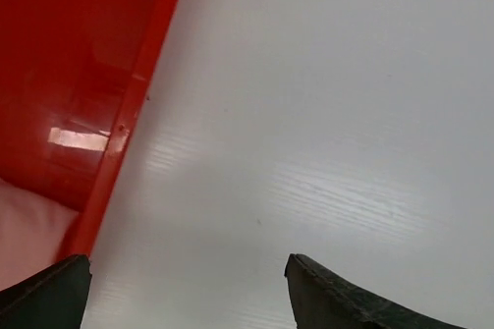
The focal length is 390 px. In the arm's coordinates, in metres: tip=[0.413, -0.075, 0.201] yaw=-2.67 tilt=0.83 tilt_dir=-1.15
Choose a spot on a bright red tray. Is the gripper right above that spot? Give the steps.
Bright red tray: pixel (34, 78)
Where the gripper would land: (185, 225)
Offset right in the image ≈ -0.121 m
Offset up in the image ≈ 0.121 m
Image right, in the arm's axes = (cos(yaw), sin(yaw)) = (cos(-2.67), sin(-2.67)) = (-0.891, -0.454)
Image up, in the arm's axes = (-sin(yaw), cos(yaw)) = (0.454, -0.891)
Move = offset right × image right + offset up × image up = -0.121 × (-0.891, -0.454) + 0.121 × (0.454, -0.891) = (0.163, -0.053) m
New position = tip + move = (0.413, -0.075) + (0.163, -0.053) = (0.576, -0.128) m
Distance to move = √(0.163² + (-0.053)²) = 0.171 m
Lined up (within 0.02 m)? 0.171 ≥ 0.02, so no
